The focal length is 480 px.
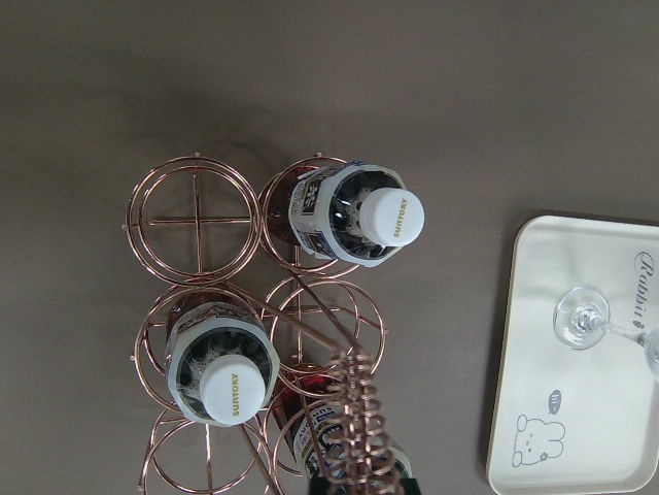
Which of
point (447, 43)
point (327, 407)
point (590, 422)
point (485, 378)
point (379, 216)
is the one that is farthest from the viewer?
point (590, 422)

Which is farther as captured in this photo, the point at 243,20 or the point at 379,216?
the point at 243,20

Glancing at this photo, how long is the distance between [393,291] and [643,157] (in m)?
0.32

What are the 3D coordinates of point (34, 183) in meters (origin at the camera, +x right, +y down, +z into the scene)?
(-0.250, -0.057, 0.405)

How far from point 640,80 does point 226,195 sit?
465 millimetres

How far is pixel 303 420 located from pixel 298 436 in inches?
0.51

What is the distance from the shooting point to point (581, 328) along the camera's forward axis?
1.746ft

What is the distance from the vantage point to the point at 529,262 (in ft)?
1.68

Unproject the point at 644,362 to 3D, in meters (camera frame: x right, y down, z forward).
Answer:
(0.368, 0.131, 0.558)

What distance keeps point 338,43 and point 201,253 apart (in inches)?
9.17

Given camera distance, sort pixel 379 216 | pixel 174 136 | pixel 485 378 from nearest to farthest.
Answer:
pixel 379 216 → pixel 174 136 → pixel 485 378

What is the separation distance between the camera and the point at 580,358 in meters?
0.54

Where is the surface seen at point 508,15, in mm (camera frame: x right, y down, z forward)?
(180, -236, 483)

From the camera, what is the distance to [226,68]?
429mm

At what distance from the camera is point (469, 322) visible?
1.659ft

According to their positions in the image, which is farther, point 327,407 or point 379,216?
point 327,407

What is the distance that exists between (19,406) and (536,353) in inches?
20.15

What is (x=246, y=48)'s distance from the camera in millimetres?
431

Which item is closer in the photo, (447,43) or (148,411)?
(148,411)

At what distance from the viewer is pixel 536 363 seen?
527 millimetres

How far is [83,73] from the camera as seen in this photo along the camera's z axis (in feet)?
1.33

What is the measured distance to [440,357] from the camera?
0.50 metres

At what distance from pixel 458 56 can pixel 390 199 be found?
11.50 inches
